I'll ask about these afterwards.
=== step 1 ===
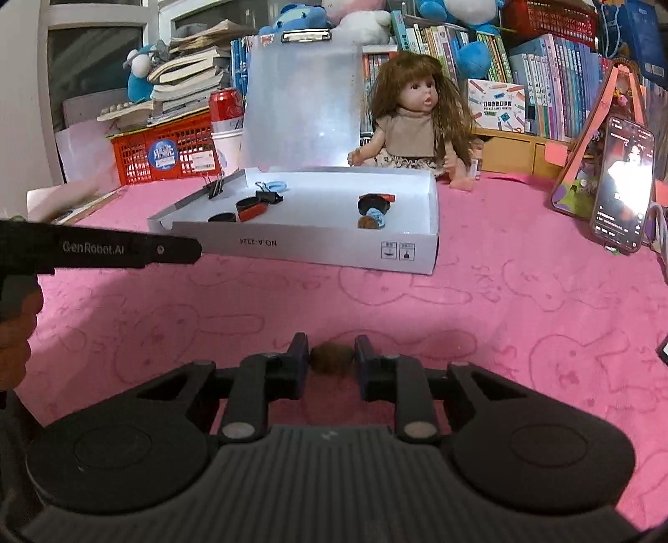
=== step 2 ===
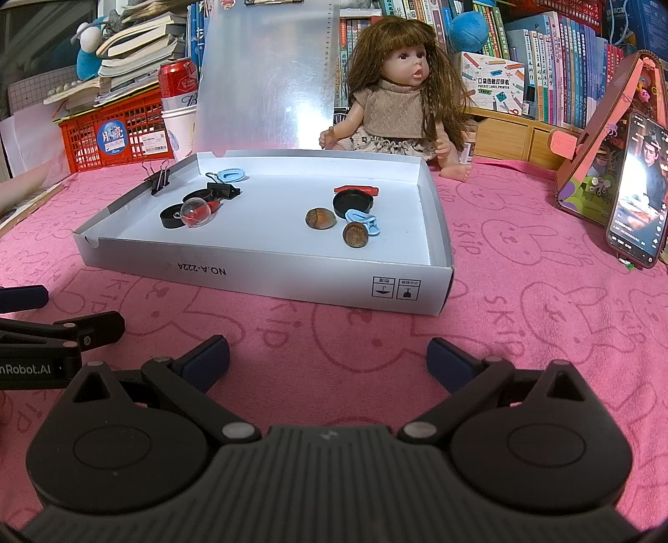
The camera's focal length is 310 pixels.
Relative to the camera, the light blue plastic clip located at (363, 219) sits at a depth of 0.250 meters.
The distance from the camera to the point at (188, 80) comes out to 0.386 meters.
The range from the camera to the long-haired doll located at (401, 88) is 0.362 meters.
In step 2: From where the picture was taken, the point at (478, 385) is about 0.072 meters away.
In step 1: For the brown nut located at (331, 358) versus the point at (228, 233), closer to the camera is the brown nut located at (331, 358).
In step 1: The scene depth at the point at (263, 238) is 0.264 meters.
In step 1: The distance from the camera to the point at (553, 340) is 0.163 meters.
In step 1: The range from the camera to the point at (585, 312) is 0.180 meters.
